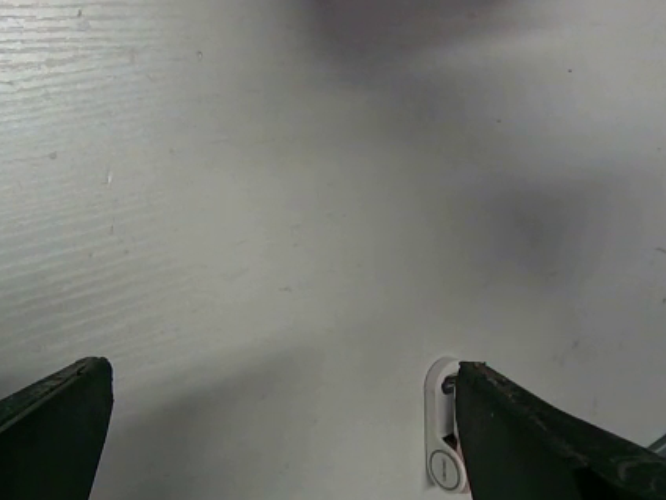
the spot at pixel [528, 123] camera distance ... 336 mm
nearer the camera, the spot at pixel [412, 335] or the spot at pixel [153, 389] ... the spot at pixel [153, 389]
closest to lens, the spot at pixel [294, 209] or the spot at pixel [583, 294] ... the spot at pixel [294, 209]
estimated depth of the spot at pixel [242, 36] ... 239 mm
viewer distance to the spot at pixel [258, 324] ... 252 mm
distance between the spot at pixel [583, 294] and the spot at pixel [153, 389] ... 269 mm
